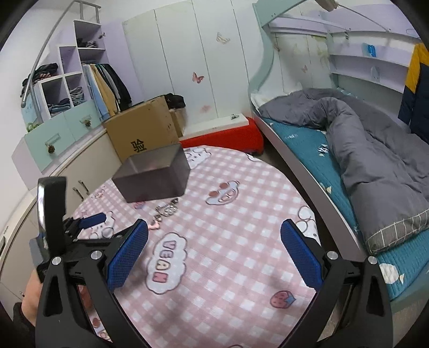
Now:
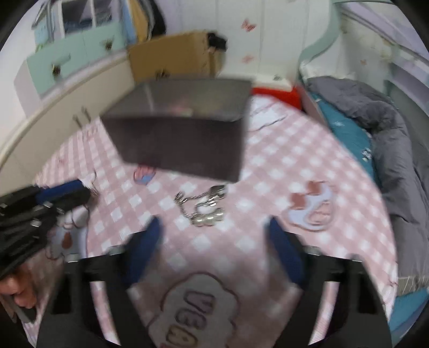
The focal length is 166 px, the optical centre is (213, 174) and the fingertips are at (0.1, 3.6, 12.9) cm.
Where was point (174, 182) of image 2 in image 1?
[155, 203]
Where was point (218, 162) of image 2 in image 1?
[170, 187]
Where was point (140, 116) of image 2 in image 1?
[132, 174]
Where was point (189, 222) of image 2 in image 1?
[163, 216]
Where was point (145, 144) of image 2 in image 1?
[137, 190]
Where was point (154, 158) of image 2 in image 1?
[143, 196]
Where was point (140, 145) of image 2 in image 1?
[135, 191]
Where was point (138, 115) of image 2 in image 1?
[131, 174]
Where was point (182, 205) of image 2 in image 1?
[159, 211]
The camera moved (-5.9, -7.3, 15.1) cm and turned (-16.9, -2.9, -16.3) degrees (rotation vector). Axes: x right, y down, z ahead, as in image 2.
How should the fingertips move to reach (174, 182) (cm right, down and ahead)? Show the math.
Match in image 1: (155, 203)
Lens distortion: small
Without the rotation = (155, 203) rotated by (16.9, 2.9, 16.3) degrees = (165, 138)
Parallax in y = 138 - 182 = -44 px
Pixels from centre = 138 - 174 = -36 px
Depth = (focal length · move down - pixels from centre · move ahead) / parallax = (166 · (-7.3) - (-36) · 15.1) / (-44) = (-1211.8 - (-543.6)) / (-44) = -668.2 / (-44) = 15.2 cm
Right of the camera = (x - centre x) · depth / focal length = (174 - 213) · 15.2 / 166 = -3.6 cm
Down from the camera = (y - centre y) · depth / focal length = (182 - 174) · 15.2 / 166 = 0.7 cm
Offset = (right, down, depth) - fingertips = (-3.6, 0.7, 15.2) - (0.1, 3.6, 12.9) = (-3.7, -2.9, 2.3) cm
Between the fingers? no
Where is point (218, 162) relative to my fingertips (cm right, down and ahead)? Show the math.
Match in image 1: (170, 187)
Lens distortion: small
Without the rotation = (170, 187) rotated by (16.9, 2.9, 16.3) degrees = (183, 126)
Parallax in y = 126 - 162 = -36 px
Pixels from centre = 126 - 174 = -48 px
Depth = (focal length · move down - pixels from centre · move ahead) / parallax = (166 · (-7.3) - (-48) · 15.1) / (-36) = (-1211.8 - (-724.8)) / (-36) = -487 / (-36) = 13.5 cm
Right of the camera = (x - centre x) · depth / focal length = (218 - 213) · 13.5 / 166 = 0.4 cm
Down from the camera = (y - centre y) · depth / focal length = (162 - 174) · 13.5 / 166 = -1.0 cm
Offset = (right, down, depth) - fingertips = (0.4, -1.0, 13.5) - (0.1, 3.6, 12.9) = (0.3, -4.6, 0.6) cm
Between the fingers? no
